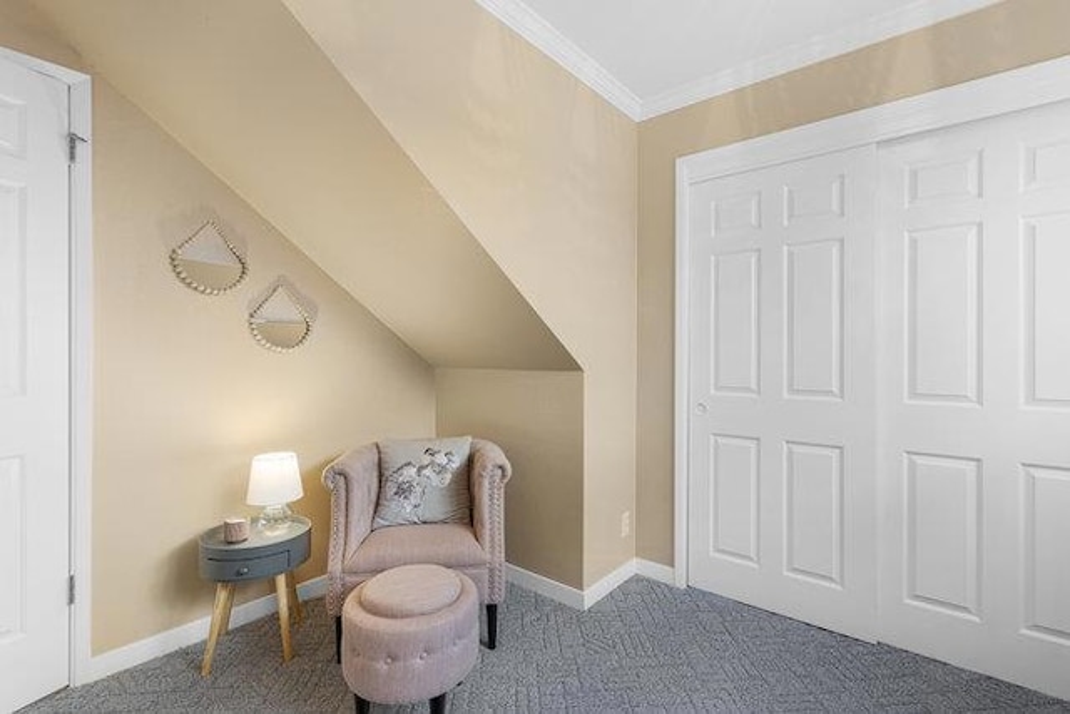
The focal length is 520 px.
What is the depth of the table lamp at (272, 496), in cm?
220.1
